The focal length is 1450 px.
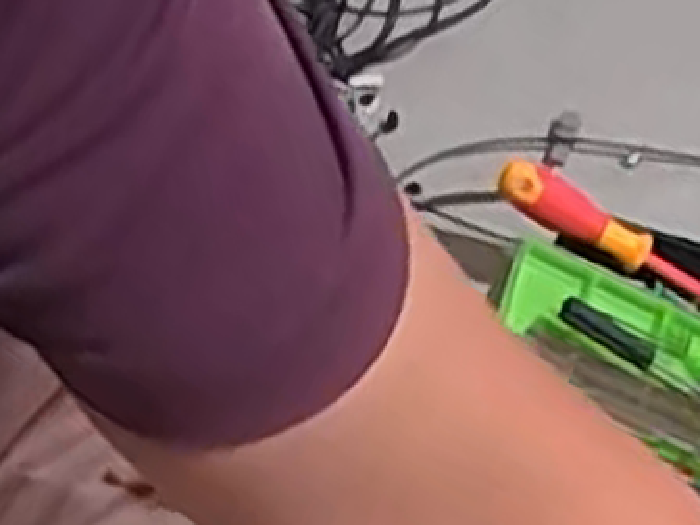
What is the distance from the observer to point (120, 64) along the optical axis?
27.0 centimetres

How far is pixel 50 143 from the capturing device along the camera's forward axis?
269 millimetres

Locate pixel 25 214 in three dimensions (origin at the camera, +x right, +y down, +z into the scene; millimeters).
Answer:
(-59, -9, 272)

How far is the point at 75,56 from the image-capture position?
0.265m

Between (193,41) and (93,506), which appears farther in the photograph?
(93,506)

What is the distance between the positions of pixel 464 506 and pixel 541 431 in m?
0.025

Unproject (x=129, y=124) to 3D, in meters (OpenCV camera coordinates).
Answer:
(-0.041, -0.026, 0.275)

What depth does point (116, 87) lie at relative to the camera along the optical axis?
0.272 m

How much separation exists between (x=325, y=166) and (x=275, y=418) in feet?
0.176

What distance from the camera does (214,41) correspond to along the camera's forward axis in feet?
0.931

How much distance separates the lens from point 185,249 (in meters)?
0.288

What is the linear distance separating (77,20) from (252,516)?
139 mm

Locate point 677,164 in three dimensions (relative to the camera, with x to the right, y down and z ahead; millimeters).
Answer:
(240, -72, 1050)

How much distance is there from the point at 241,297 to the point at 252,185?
0.023 metres

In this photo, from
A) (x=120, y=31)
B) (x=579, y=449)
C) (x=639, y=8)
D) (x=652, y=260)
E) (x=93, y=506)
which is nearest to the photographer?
(x=120, y=31)

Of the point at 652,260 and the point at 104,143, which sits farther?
the point at 652,260

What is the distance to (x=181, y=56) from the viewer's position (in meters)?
0.278

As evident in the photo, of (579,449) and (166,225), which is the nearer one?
(166,225)

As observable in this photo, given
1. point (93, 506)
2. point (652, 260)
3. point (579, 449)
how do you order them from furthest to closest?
point (652, 260) → point (93, 506) → point (579, 449)

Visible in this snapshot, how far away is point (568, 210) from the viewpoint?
951mm

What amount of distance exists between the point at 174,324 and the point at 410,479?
0.255ft

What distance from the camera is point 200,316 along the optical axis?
0.293 meters
